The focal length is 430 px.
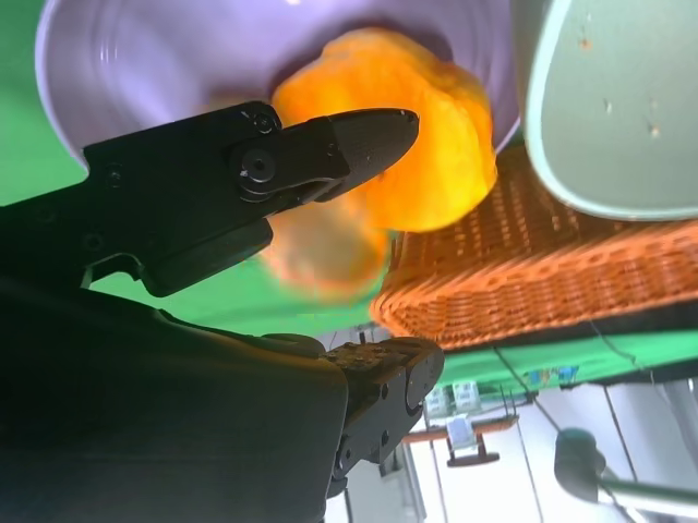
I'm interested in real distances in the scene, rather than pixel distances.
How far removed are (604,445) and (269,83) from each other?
6.224ft

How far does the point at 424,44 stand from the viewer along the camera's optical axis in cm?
17.8

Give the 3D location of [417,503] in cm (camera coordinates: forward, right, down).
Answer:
(126.7, 19.4, 73.4)

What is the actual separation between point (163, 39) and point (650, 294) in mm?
373

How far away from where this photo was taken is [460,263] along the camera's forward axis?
219 mm

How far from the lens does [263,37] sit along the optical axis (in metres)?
0.16

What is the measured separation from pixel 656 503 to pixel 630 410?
1.909 feet

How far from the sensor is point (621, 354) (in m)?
0.75

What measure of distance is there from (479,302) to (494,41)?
0.771 feet

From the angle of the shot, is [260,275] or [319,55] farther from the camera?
[260,275]

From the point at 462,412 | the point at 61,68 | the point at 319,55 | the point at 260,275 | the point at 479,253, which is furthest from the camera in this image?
the point at 462,412

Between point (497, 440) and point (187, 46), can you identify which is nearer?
point (187, 46)

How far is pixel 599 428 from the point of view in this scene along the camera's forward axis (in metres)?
1.62

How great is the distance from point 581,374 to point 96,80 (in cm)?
94.1

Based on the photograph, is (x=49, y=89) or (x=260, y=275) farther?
(x=260, y=275)

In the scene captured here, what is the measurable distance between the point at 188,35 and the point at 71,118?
0.05 m

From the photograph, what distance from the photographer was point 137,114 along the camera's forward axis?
0.18 meters

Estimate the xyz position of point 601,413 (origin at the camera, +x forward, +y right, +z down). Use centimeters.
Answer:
(163.1, 96.6, 59.5)

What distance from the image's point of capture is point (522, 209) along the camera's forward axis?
22.3 cm

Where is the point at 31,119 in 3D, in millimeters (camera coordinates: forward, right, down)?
(184, -141, -62)

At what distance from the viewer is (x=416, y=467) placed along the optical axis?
1358 mm

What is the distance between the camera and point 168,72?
166mm

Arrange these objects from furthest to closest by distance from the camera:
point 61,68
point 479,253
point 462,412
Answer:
point 462,412 > point 479,253 > point 61,68
